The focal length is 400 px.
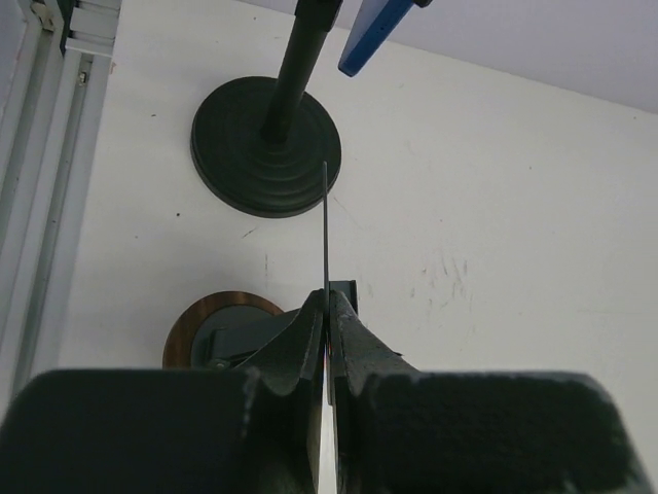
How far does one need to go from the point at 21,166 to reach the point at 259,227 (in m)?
0.16

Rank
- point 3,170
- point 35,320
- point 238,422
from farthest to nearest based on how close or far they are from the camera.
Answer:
1. point 3,170
2. point 35,320
3. point 238,422

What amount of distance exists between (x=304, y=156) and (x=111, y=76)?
0.15 meters

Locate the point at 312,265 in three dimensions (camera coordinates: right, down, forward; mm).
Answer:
(-14, 8, 293)

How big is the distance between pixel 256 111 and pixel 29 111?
15.4cm

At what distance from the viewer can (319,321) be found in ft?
0.38

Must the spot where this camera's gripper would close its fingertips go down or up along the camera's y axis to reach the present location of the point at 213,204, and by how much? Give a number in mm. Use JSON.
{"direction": "up", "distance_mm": 52}

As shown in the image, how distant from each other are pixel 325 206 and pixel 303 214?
0.02 metres

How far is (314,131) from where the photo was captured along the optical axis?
31.1 centimetres

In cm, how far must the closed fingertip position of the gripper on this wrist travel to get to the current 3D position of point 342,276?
15.0

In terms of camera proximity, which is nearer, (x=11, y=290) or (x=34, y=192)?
(x=11, y=290)

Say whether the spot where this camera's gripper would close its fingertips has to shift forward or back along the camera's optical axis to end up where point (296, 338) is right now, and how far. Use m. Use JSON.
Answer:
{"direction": "back", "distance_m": 0.051}

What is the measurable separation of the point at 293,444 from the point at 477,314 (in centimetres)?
29.7

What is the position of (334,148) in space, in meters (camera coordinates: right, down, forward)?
(0.002, -0.082, 0.315)

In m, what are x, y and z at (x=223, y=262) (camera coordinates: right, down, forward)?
(-0.073, 0.006, 0.274)

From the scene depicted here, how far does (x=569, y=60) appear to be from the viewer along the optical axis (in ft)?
1.38

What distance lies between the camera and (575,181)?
41.4 cm

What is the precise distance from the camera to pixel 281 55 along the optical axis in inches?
13.40

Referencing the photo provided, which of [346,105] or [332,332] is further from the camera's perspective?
[346,105]

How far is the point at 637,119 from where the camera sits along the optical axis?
486 millimetres

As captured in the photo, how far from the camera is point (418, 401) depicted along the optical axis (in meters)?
0.03

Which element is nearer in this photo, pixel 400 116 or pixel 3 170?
pixel 3 170

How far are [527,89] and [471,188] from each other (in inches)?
6.44

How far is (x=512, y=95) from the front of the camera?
16.65 inches

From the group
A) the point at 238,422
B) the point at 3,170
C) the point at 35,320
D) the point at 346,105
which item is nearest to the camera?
the point at 238,422

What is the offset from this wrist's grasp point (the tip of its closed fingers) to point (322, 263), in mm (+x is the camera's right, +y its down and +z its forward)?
(-5, -10, 146)

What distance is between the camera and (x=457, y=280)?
32.9 centimetres
